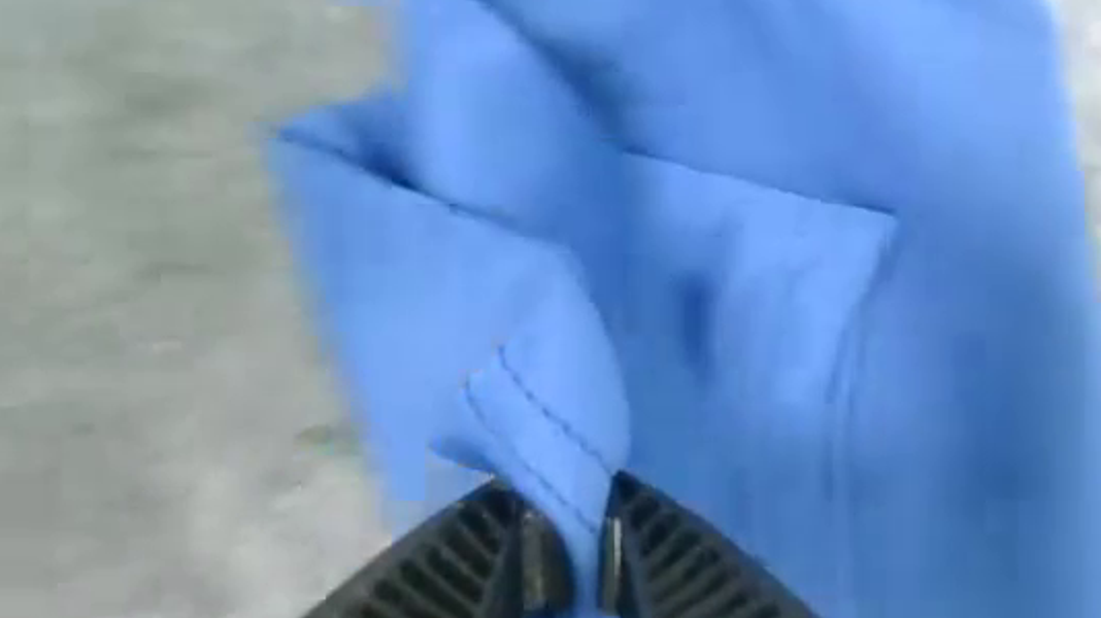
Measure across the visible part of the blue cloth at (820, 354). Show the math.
Actual size ≈ 12.7 cm
Edges: (367, 444), (1099, 300)
Apparent size = √((1099 - 367)² + (444 - 300)²) = 746 px
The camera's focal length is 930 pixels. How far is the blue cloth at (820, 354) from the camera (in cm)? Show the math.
Depth = focal length · actual size / apparent size = 930 · 12.7 / 746 = 15.8 cm
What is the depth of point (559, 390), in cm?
13.7
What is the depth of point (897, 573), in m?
0.161
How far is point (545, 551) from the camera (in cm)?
12.1
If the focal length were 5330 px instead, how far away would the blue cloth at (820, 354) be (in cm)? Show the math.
Depth = focal length · actual size / apparent size = 5330 · 12.7 / 746 = 90.7 cm
